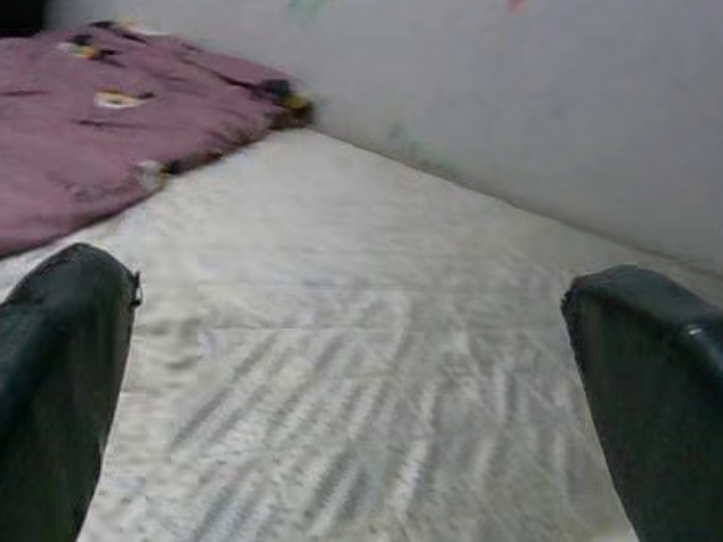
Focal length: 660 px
### I wonder if the spot at pixel (238, 405) is further away from the camera than the spot at pixel (68, 175). Answer yes or no.
no

### Distance of the spot at pixel (83, 432) from the lens? Roughly is fine. Say it as you would aloud.
seventy-nine millimetres

### Pick the nearer of the spot at pixel (181, 507) and the spot at pixel (337, 385).
the spot at pixel (181, 507)

### Can you estimate how far the spot at pixel (337, 385) is from the spot at pixel (238, 405)? Roughly is fine. Say it as you would aloud.
one hundred twenty-three millimetres

### How far away from the viewer does the spot at pixel (259, 296) sit? Roughly is fine. Say it as you would aloud.
eight hundred fifty-four millimetres

### what is distance of the spot at pixel (369, 287) to the camera
Roughly is fine. Say it as you would aloud.
nine hundred sixty-two millimetres

### What's the spatial distance between the spot at pixel (83, 432) and the spot at pixel (369, 287)? Roughly is fine. Say it as you would aloud.
eight hundred eighty-four millimetres

### Estimate how far the spot at pixel (68, 175) lies from the spot at pixel (181, 507) in the physical scene. Roughly is fine. Say it as you would aloud.
five hundred ninety-four millimetres

